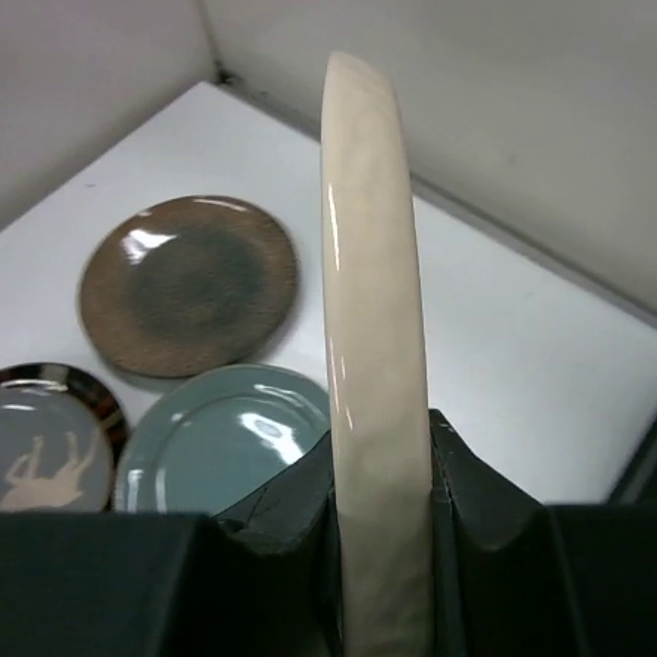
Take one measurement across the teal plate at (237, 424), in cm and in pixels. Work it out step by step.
Physical span ≈ 20.5 cm
Opposite edges: (115, 504), (309, 379)
Span in pixels = sqrt((309 - 115)^2 + (504 - 379)^2) = 231 px
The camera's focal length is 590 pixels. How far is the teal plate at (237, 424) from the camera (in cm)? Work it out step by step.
Depth = focal length * physical span / span in pixels = 590 * 20.5 / 231 = 52.4 cm
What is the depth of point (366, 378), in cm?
8.2
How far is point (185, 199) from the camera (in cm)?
70.5
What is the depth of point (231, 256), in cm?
67.7
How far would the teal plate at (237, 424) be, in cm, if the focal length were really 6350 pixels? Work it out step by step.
Depth = focal length * physical span / span in pixels = 6350 * 20.5 / 231 = 563.5 cm
